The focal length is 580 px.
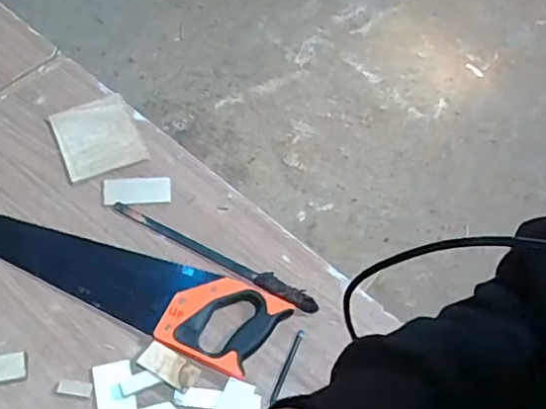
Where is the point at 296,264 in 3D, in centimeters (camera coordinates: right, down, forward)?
(3.2, 8.2, 79.8)

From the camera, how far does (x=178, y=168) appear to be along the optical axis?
2.822ft

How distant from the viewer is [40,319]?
0.725m

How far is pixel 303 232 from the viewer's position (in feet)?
5.598

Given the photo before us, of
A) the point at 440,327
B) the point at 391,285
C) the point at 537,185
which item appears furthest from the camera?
the point at 537,185

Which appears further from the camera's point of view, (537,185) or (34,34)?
(537,185)

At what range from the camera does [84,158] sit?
857 mm

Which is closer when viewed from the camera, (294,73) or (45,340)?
(45,340)

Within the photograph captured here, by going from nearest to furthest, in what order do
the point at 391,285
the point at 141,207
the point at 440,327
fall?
the point at 440,327 → the point at 141,207 → the point at 391,285

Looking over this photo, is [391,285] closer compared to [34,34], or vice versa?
[34,34]

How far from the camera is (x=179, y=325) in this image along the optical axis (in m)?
0.722

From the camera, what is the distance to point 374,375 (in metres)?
0.308

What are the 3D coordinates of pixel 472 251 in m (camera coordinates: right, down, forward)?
(0.554, 0.130, 1.635)

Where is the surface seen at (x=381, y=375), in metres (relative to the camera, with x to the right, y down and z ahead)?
(0.057, 0.090, 0.309)

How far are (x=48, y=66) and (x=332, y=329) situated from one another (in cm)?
62.9

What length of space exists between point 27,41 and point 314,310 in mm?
660

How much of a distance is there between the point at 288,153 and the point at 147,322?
3.854 ft

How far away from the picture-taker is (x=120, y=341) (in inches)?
28.39

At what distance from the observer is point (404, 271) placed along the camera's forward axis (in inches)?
64.78

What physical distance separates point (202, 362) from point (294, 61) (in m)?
1.539

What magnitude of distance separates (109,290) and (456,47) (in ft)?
6.141

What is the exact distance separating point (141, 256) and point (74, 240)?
95 millimetres

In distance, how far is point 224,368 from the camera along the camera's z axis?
2.298ft
